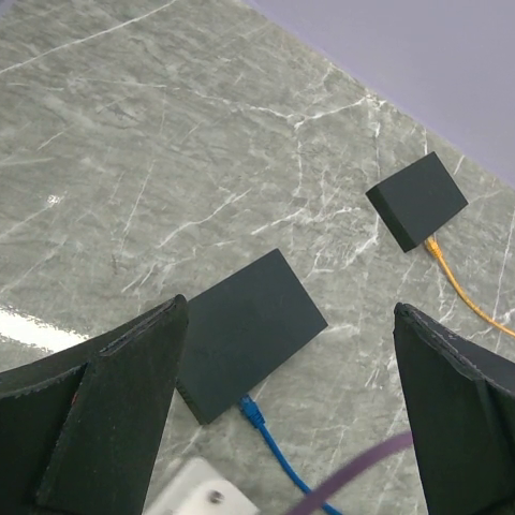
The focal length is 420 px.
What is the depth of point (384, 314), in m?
0.52
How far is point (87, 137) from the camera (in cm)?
41.0
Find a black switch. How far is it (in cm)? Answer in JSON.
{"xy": [418, 199], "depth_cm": 59.3}
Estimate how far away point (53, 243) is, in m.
0.36
